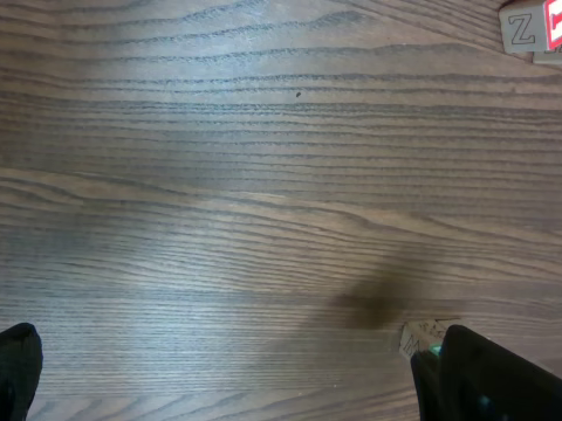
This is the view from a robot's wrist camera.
TCP correction for the block located at (541, 23):
19 cm to the right and 7 cm up.
